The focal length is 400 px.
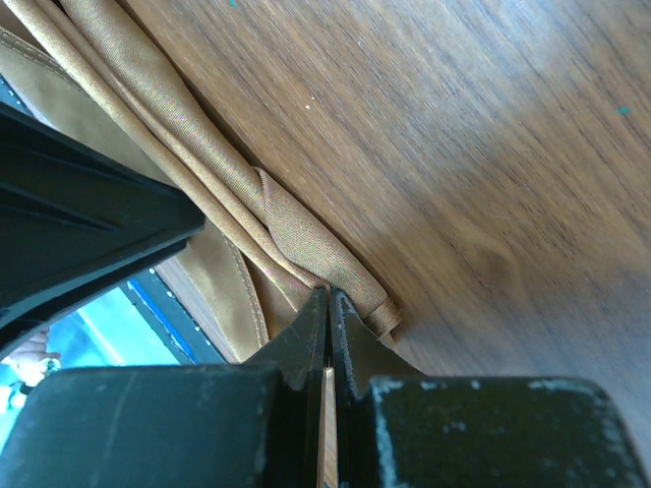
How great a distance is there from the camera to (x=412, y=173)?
0.105 meters

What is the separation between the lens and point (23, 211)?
0.123 meters

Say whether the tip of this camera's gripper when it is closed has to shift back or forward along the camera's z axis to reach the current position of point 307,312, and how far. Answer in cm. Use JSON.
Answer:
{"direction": "back", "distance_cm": 3.2}

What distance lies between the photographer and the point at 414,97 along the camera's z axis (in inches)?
3.66

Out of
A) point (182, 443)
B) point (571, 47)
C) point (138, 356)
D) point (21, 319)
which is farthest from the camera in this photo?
point (138, 356)

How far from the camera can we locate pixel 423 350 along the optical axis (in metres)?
0.142

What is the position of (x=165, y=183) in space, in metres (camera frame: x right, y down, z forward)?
(-0.066, -0.026, 0.157)

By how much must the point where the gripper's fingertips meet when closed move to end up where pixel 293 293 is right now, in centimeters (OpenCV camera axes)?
(-1.4, -0.1, 0.6)

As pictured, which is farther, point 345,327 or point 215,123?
point 215,123

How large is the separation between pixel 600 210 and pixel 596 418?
2.46 inches

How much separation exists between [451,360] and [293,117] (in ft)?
0.310

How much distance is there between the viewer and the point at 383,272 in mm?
133

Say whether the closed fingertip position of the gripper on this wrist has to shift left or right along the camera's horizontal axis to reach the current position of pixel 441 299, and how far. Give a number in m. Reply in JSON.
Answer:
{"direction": "right", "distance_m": 0.035}

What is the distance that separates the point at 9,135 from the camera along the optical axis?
0.408 ft

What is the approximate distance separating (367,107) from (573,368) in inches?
3.44

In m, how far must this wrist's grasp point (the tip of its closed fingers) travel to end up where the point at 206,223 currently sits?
0.069

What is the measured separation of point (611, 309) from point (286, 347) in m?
0.074

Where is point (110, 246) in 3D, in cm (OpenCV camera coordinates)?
(-7.6, -0.1, 13.6)

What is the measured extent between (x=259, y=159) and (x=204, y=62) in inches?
1.44

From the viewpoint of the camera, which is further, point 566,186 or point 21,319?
point 21,319

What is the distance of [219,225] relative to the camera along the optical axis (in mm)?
155

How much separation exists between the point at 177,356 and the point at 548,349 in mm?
356

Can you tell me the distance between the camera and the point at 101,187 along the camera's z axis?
0.142m

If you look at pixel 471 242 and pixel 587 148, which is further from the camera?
pixel 471 242

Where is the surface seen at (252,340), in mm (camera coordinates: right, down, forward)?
(-38, 42, 187)

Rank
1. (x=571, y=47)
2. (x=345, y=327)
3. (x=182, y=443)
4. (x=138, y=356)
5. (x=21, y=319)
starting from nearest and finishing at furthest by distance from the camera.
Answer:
(x=182, y=443)
(x=571, y=47)
(x=345, y=327)
(x=21, y=319)
(x=138, y=356)

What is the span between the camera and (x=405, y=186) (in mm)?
109
